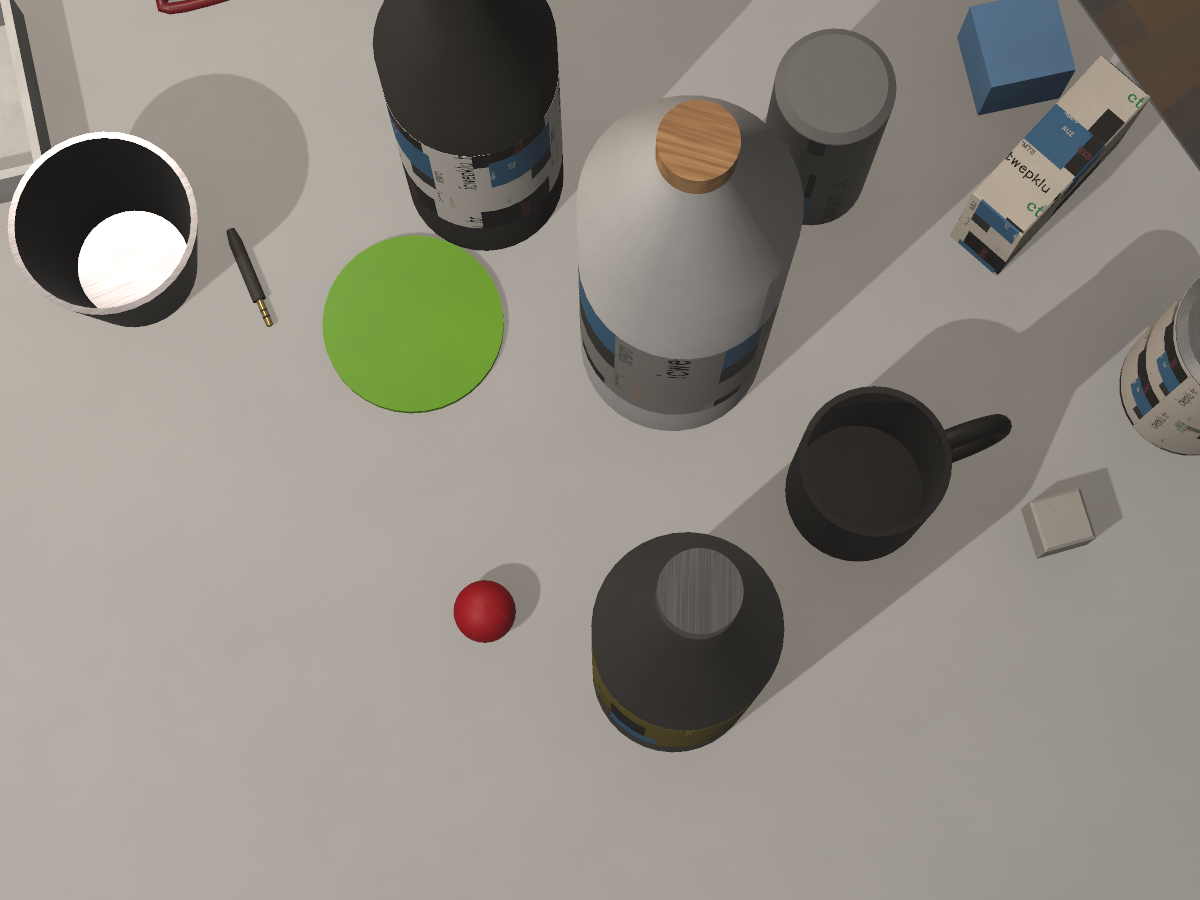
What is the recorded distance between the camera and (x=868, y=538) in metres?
1.049

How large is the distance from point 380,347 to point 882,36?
0.292m

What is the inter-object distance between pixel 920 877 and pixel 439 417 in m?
0.313

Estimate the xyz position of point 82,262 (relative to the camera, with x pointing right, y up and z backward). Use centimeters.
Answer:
(-25.1, 9.1, -114.4)

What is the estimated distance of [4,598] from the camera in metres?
1.118

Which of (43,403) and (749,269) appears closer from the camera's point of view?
(749,269)

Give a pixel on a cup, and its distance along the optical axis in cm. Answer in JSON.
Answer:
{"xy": [107, 229], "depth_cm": 114.7}

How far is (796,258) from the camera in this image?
3.768 ft

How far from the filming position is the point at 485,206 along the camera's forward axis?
3.528 ft

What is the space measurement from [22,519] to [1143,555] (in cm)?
53.3

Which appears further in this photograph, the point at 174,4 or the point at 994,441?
the point at 174,4

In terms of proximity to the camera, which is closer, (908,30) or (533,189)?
(533,189)

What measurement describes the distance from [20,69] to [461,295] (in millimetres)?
237

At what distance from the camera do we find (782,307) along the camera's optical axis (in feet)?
3.753

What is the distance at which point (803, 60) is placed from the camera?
102.6 cm

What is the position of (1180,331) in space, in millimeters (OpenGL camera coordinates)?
(250, 51, -1019)

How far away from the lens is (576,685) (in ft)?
3.643

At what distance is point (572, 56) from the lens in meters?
1.167
